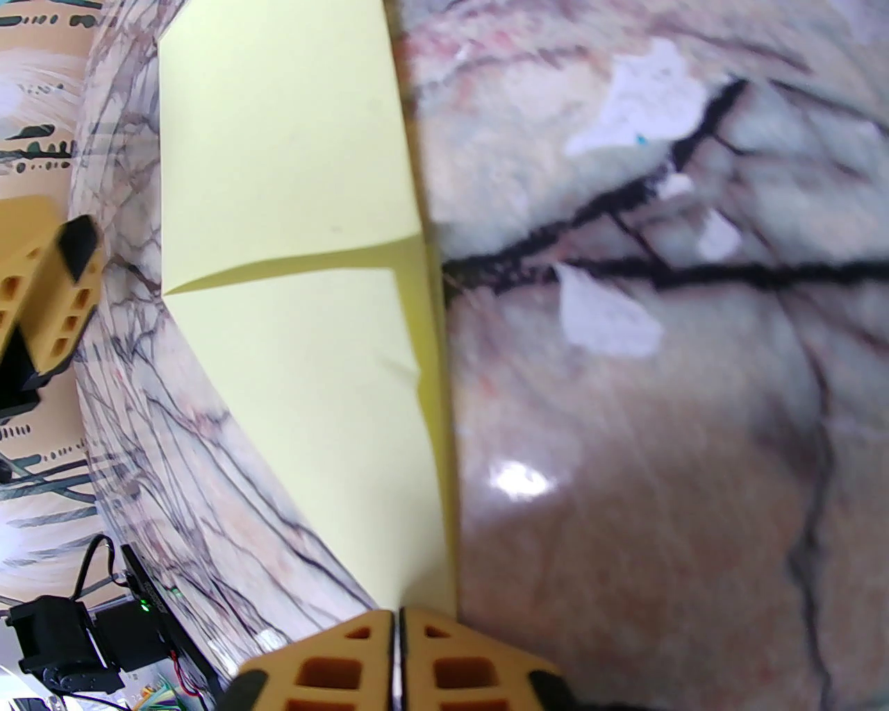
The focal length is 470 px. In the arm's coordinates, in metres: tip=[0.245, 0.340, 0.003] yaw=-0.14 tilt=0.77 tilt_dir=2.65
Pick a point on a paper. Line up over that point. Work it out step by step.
Paper: pixel (282, 127)
Going straight down, the gripper lands at: (413, 591)
Gap right in the picture ≈ -0.041 m
Gap up in the picture ≈ 0.098 m
Picture right, in the arm's axes = (cos(yaw), sin(yaw)) = (cos(-0.14), sin(-0.14)) = (0.990, -0.140)
Picture up, in the arm's axes = (-sin(yaw), cos(yaw)) = (0.140, 0.990)
Move = gap right × picture right + gap up × picture up = -0.041 × (0.990, -0.140) + 0.098 × (0.140, 0.990) = (-0.027, 0.103) m
New position = tip + move = (0.245, 0.340) + (-0.027, 0.103) = (0.218, 0.443) m
Distance to move = √((-0.027)² + 0.103²) = 0.106 m
Lined up before moving (within 0.02 m)? 0.106 ≥ 0.02, so no
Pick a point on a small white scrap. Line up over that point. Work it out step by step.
Small white scrap: pixel (603, 322)
Going straight down, the gripper lands at: (413, 591)
Gap right in the picture ≈ 0.031 m
Gap up in the picture ≈ 0.060 m
Picture right, in the arm's axes = (cos(yaw), sin(yaw)) = (cos(-0.14), sin(-0.14)) = (0.990, -0.140)
Picture up, in the arm's axes = (-sin(yaw), cos(yaw)) = (0.140, 0.990)
Move = gap right × picture right + gap up × picture up = 0.031 × (0.990, -0.140) + 0.060 × (0.140, 0.990) = (0.039, 0.055) m
New position = tip + move = (0.245, 0.340) + (0.039, 0.055) = (0.284, 0.395) m
Distance to move = √(0.039² + 0.055²) = 0.067 m
Lined up before moving (within 0.02 m)? 0.067 ≥ 0.02, so no
